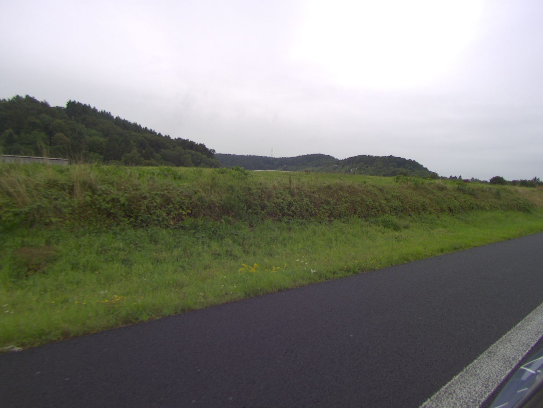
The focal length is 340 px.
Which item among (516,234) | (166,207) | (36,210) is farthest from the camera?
(516,234)

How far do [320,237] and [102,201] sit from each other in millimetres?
6942

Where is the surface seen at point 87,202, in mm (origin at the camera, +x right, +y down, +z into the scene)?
(-4554, -29, 8184)

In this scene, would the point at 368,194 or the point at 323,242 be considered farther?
the point at 368,194

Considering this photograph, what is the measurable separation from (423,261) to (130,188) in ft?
26.2

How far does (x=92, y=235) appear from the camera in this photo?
775 centimetres

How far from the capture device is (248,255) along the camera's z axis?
9044mm

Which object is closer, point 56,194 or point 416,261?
point 56,194

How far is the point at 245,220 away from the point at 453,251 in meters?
6.45

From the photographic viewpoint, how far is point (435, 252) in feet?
34.6

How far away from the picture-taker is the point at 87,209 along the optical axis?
8.22 meters

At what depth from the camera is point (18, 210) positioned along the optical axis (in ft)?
23.6

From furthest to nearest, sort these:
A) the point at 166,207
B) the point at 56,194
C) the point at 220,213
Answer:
1. the point at 220,213
2. the point at 166,207
3. the point at 56,194

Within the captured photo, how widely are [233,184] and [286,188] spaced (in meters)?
2.87

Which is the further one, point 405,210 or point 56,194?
point 405,210

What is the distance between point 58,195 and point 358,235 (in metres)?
10.00

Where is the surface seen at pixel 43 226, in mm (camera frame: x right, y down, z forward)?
(-5115, 491, 7392)

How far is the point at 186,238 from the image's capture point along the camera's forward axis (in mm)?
8898

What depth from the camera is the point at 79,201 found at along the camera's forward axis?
8113 millimetres

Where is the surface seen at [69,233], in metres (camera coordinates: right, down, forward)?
(-4.62, 0.64, 7.56)

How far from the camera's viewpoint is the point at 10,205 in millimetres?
7271

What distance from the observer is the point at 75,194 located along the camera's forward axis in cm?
824

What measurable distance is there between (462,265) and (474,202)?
20.5 metres
